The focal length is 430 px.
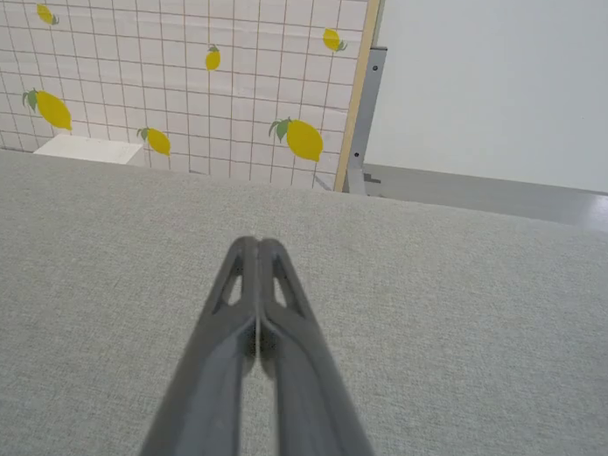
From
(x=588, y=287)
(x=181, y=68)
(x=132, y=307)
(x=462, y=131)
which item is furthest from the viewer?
(x=462, y=131)

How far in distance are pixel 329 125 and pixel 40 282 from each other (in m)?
0.72

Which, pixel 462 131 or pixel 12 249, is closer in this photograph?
pixel 12 249

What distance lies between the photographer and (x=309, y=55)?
838 mm

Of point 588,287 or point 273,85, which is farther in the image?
point 273,85

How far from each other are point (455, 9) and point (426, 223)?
0.71 metres

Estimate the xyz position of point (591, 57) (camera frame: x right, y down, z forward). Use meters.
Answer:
(0.605, -0.362, 0.974)

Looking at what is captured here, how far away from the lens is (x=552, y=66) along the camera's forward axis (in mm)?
990

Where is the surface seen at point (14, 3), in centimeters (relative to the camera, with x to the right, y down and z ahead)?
(-60.1, -47.1, 79.8)

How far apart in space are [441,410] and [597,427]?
87 mm

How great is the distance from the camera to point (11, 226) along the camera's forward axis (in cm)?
33.2

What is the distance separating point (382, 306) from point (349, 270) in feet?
0.13

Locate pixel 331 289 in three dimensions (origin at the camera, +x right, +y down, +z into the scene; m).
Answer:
(0.020, 0.044, 0.321)

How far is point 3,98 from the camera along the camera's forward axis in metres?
0.92

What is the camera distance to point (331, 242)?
373 mm

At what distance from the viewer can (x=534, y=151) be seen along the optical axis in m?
1.10

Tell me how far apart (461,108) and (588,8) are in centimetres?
29.6

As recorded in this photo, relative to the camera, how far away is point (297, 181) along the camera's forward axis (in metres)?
0.98

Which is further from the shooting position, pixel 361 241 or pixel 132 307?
pixel 361 241

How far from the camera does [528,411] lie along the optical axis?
0.861 ft

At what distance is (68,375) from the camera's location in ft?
0.77

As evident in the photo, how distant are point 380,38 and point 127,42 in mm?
551

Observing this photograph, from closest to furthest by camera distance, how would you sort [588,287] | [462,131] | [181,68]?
[588,287] → [181,68] → [462,131]
